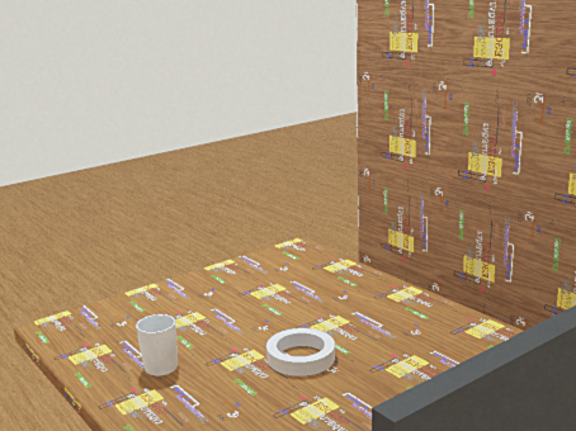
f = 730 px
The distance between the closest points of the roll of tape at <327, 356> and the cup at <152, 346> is 0.138 m.
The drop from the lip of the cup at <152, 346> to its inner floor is 0.068 m.
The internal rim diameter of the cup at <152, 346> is 0.056 m.
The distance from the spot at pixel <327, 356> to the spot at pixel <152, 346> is 0.263 m.
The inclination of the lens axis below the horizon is 19°.
